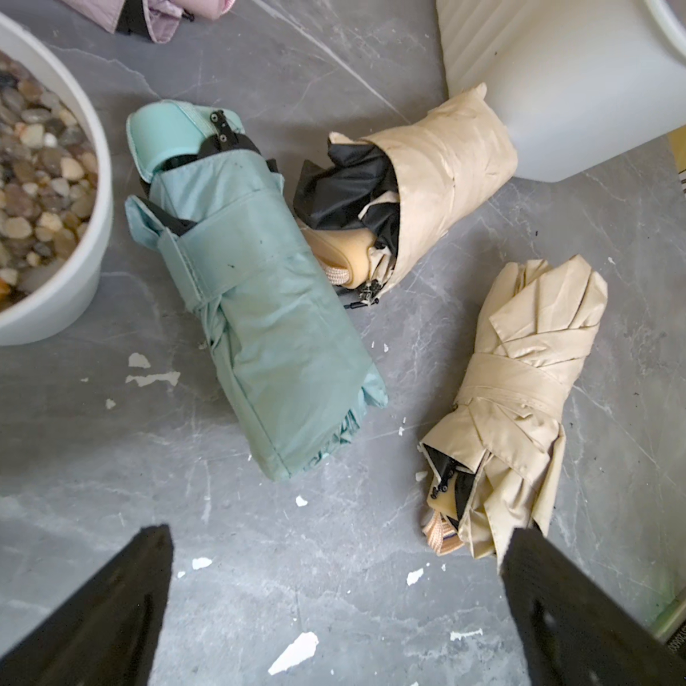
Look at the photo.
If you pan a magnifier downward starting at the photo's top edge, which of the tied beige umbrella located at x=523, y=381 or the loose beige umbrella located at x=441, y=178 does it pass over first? the loose beige umbrella
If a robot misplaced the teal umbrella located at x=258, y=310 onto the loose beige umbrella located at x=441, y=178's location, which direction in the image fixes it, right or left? left
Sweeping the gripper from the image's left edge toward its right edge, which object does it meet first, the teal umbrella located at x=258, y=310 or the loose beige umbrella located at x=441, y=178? the teal umbrella
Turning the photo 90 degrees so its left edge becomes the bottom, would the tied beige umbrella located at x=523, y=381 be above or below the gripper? above
